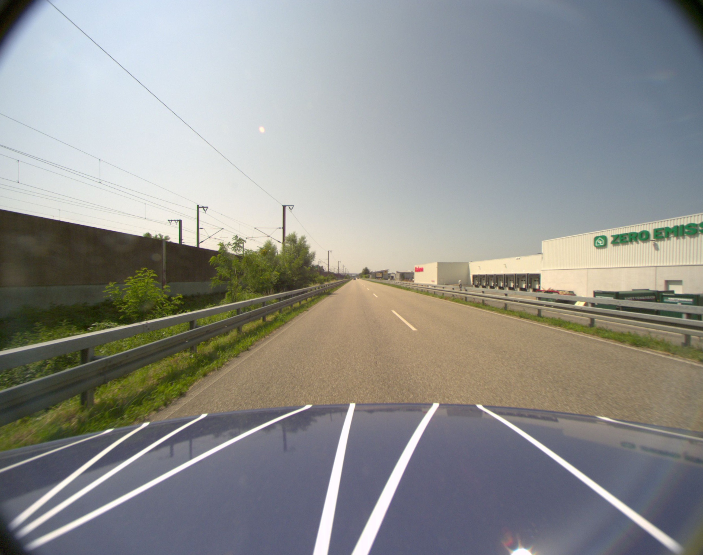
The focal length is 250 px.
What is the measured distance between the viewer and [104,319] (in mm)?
9167

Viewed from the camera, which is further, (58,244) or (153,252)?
(153,252)

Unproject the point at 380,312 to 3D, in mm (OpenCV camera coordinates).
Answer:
(1300, 1481, 11395)

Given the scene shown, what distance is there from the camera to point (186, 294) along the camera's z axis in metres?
14.7

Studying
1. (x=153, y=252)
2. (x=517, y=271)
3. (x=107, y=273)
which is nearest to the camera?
(x=107, y=273)

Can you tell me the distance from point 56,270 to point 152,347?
5.45 metres

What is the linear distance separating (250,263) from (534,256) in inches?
2523

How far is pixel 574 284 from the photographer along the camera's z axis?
2999 centimetres

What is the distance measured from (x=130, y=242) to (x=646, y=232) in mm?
39310

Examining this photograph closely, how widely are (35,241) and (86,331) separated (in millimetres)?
3178

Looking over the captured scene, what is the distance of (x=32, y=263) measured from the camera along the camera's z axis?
7695 millimetres

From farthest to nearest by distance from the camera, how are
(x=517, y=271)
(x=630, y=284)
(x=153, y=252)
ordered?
1. (x=517, y=271)
2. (x=630, y=284)
3. (x=153, y=252)

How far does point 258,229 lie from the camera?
35.4m

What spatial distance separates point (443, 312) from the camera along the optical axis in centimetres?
1106

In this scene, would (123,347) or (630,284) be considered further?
(630,284)

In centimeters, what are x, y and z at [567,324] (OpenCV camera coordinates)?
(1578, 323, 1817)

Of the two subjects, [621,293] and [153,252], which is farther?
[621,293]

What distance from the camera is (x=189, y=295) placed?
15.0 metres

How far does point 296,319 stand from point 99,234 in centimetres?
842

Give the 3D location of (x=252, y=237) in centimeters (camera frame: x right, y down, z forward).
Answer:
(-1444, -614, 3551)

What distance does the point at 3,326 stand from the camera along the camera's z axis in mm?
6991

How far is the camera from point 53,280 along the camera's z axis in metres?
8.22

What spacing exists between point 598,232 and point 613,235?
1.80 metres
